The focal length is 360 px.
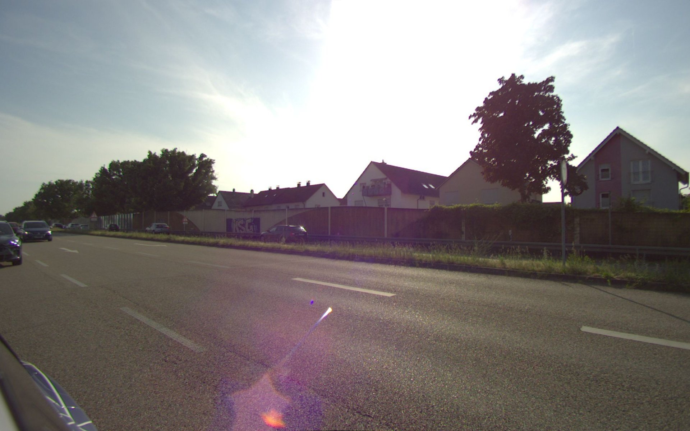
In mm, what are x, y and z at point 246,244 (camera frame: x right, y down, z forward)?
(-4657, 1487, 17948)

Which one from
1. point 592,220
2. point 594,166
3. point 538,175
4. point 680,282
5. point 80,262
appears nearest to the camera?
point 680,282

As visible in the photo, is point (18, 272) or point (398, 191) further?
point (398, 191)

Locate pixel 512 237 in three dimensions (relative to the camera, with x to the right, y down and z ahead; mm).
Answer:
(9779, 1303, 20255)

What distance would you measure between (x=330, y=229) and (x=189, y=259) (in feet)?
59.5

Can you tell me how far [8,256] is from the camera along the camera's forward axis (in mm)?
13881

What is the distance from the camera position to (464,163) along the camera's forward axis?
145 ft

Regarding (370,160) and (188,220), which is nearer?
(188,220)

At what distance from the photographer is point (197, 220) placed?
48.4 metres

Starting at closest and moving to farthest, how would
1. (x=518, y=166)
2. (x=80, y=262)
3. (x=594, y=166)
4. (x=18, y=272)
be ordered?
(x=18, y=272)
(x=80, y=262)
(x=518, y=166)
(x=594, y=166)

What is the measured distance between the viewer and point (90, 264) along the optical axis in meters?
12.1

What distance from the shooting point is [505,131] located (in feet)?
72.3

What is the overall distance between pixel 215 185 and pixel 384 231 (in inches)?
2143

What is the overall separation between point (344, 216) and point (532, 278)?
21538 millimetres

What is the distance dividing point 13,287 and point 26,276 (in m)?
2.20

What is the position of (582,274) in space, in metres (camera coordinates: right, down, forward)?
(5.40, 1.31, 7.96)

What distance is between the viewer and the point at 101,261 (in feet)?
42.3

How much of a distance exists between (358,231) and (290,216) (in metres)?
8.75

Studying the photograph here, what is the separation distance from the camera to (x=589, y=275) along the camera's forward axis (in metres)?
7.88

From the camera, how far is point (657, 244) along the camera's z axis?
14.7m

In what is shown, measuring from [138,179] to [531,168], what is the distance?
198 ft

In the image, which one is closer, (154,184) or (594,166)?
(594,166)

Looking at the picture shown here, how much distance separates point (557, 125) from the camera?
25017 millimetres
